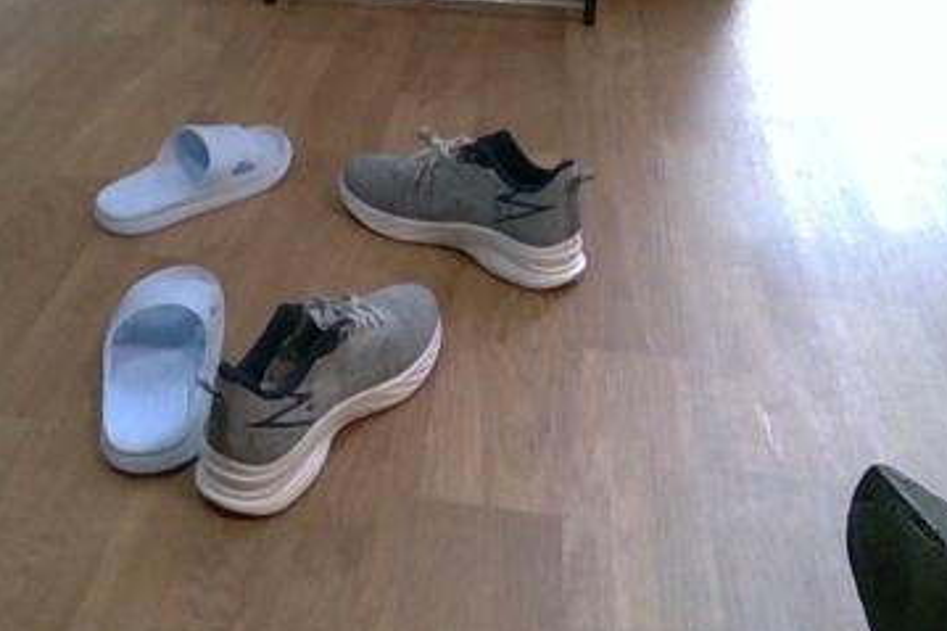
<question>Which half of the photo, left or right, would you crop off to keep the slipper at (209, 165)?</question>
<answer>right</answer>
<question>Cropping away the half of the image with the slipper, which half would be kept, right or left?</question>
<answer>right</answer>
